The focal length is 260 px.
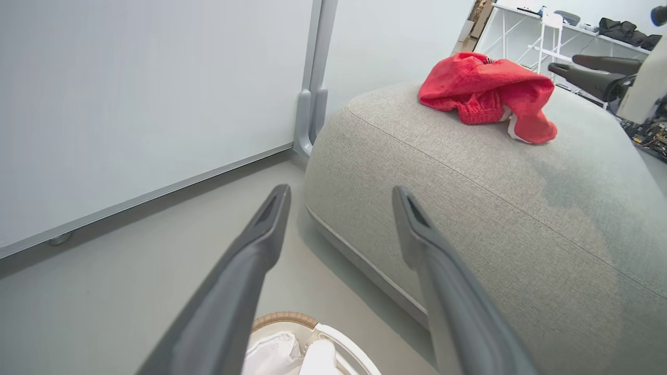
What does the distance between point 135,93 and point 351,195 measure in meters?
0.390

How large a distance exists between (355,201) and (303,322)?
0.190 m

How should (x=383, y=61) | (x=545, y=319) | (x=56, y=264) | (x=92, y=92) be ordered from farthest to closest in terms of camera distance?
1. (x=383, y=61)
2. (x=56, y=264)
3. (x=92, y=92)
4. (x=545, y=319)

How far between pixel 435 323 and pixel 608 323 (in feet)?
1.118

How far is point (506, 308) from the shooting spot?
304 mm

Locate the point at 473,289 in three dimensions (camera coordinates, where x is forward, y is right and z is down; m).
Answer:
(0.066, 0.037, 0.029)

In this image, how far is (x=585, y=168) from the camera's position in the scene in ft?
1.126

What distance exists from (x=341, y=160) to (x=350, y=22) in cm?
47.6

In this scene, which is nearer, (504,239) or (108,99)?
(504,239)

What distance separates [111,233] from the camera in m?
0.497

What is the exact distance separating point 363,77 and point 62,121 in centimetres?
76.8

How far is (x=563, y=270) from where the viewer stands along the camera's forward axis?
0.268 metres

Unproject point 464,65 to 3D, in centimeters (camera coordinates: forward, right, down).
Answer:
(35.8, 18.7, -16.3)

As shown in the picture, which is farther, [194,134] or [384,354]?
[194,134]

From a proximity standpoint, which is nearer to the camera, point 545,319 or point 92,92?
point 545,319

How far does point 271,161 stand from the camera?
79.9 cm

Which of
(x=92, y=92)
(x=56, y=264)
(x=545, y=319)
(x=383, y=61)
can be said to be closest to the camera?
(x=545, y=319)

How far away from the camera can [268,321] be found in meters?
0.307

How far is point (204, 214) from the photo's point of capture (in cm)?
58.4

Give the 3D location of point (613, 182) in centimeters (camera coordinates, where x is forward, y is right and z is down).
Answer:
(33.1, 38.6, 0.5)

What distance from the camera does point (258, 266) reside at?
0.073 meters

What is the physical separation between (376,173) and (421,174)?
0.211ft

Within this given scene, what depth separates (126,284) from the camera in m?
0.433
